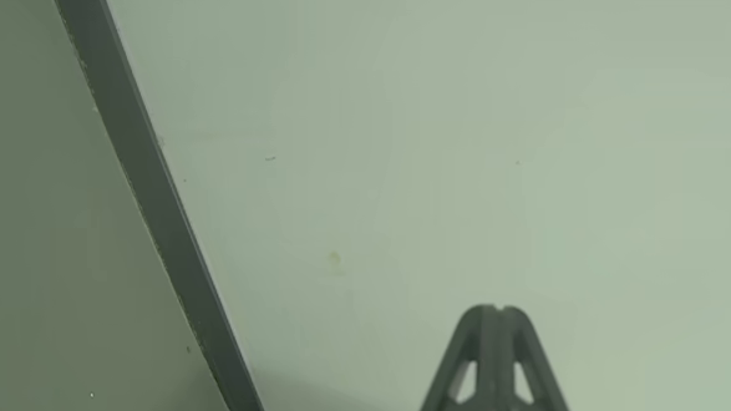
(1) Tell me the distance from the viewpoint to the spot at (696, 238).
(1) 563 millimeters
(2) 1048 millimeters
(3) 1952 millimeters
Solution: (1) 563 millimeters
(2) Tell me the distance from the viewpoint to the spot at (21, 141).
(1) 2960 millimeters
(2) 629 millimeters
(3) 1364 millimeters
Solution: (2) 629 millimeters
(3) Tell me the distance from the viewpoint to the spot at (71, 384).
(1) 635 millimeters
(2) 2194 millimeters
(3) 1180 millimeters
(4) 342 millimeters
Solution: (1) 635 millimeters
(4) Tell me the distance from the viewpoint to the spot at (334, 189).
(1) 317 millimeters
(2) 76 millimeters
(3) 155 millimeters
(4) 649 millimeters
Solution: (4) 649 millimeters
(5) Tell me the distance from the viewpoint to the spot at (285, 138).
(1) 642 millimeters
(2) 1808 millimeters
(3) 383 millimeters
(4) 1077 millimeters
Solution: (1) 642 millimeters
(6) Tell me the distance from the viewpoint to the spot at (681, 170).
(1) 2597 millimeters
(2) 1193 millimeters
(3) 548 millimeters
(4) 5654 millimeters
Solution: (3) 548 millimeters
